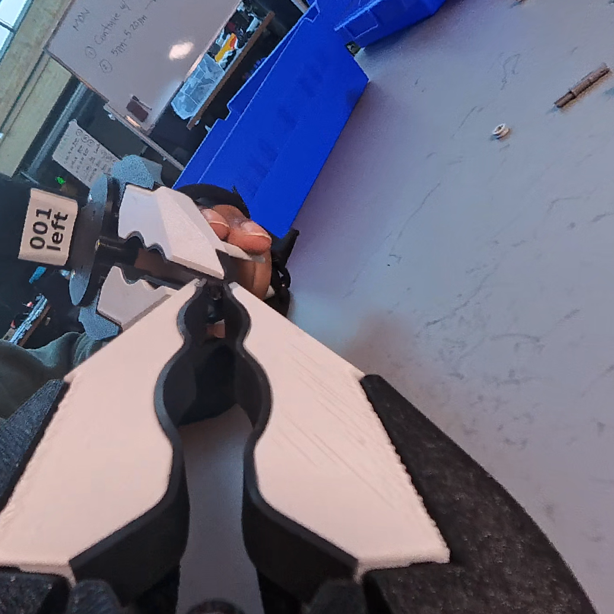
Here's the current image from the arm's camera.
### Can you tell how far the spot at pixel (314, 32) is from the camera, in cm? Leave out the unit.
53.5

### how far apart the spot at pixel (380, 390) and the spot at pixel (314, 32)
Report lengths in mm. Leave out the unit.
534

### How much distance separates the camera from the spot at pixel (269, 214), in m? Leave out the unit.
0.478

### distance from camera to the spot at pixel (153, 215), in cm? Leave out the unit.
18.6

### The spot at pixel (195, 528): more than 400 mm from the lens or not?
No

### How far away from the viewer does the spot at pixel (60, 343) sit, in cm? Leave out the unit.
44.7

